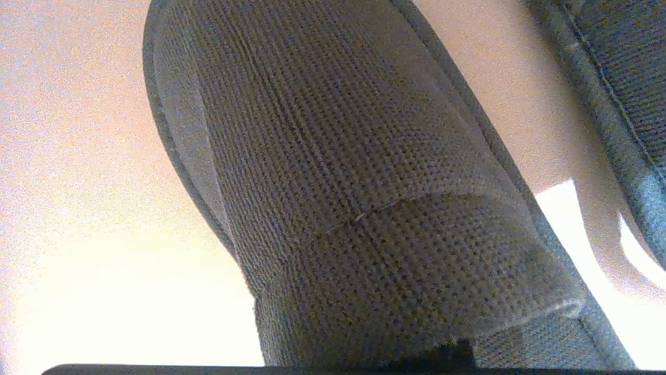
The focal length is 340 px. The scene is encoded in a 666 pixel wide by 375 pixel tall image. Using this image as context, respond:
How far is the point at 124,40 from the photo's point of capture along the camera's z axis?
148mm

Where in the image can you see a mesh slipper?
(358, 197)
